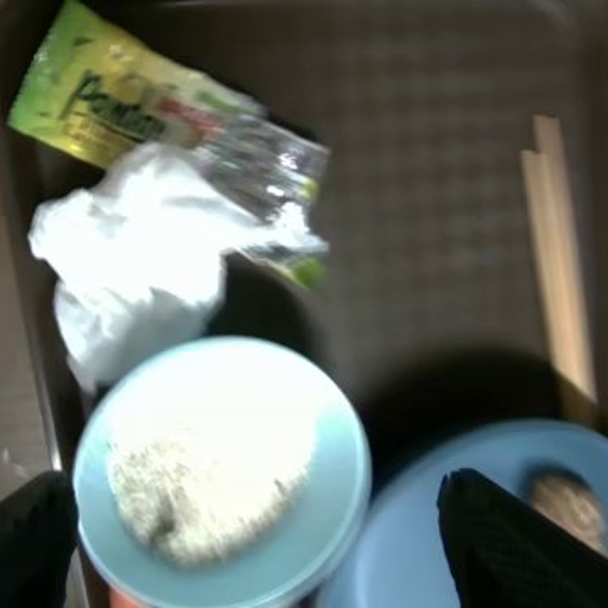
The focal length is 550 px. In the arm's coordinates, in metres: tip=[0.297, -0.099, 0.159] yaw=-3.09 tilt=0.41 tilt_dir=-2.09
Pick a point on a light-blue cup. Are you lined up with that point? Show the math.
Light-blue cup: pixel (244, 372)
Where the gripper would land: (185, 357)
Offset right in the image: about 0.026 m
Offset up in the image: about -0.010 m
Image right, in the arm's axes = (cos(yaw), sin(yaw)) = (cos(-3.09), sin(-3.09)) = (-0.999, -0.052)
Image up, in the arm's axes = (-sin(yaw), cos(yaw)) = (0.052, -0.999)
Move = offset right * image right + offset up * image up = 0.026 * (-0.999, -0.052) + (-0.010) * (0.052, -0.999) = (-0.026, 0.009) m
New position = tip + move = (0.297, -0.099) + (-0.026, 0.009) = (0.271, -0.090) m
Length of the move = sqrt((-0.026)^2 + 0.009^2) = 0.028 m
Lined up (within 0.02 m)? 0.028 >= 0.02, so no
